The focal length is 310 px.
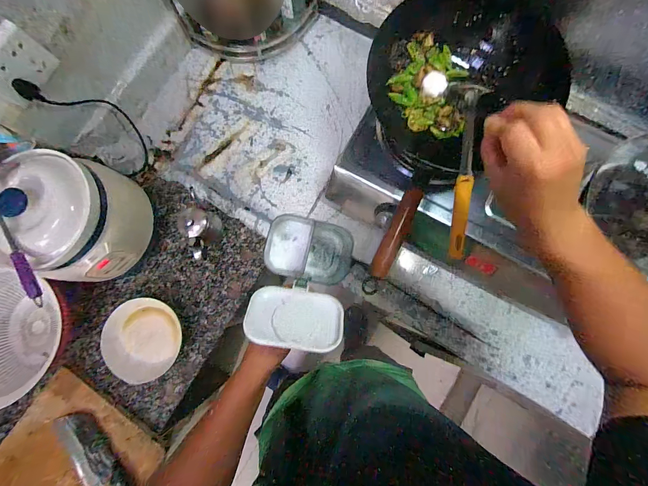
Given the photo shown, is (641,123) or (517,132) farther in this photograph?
(641,123)

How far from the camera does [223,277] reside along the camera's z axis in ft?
2.35

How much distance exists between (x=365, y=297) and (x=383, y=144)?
33.9 cm

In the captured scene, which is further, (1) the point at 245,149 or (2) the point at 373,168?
(1) the point at 245,149

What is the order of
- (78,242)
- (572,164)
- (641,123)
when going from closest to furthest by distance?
(572,164) < (78,242) < (641,123)

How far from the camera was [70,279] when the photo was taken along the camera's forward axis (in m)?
0.58

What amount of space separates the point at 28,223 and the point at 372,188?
608 mm

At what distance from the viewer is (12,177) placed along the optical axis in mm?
534

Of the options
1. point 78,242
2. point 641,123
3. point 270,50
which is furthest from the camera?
point 270,50

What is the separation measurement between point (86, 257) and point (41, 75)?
34.1 cm

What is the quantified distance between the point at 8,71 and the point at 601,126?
1.14 m

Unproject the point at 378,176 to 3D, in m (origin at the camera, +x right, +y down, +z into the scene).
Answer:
(0.113, -0.138, 0.645)

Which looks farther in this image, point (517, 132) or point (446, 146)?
point (446, 146)

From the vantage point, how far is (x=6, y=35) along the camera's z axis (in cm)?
49.6

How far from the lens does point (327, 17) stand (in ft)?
2.68

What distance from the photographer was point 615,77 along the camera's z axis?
608 millimetres

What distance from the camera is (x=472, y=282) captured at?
2.234 feet

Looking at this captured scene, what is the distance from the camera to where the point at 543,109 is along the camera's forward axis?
26.8cm

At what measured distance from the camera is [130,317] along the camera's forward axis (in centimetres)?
68.4

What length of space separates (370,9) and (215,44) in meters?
0.39

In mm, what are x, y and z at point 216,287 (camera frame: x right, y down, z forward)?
(-245, 102, 711)

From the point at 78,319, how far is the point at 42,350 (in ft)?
0.46

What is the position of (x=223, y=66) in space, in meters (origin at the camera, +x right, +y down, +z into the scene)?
(-0.260, -0.457, 0.809)
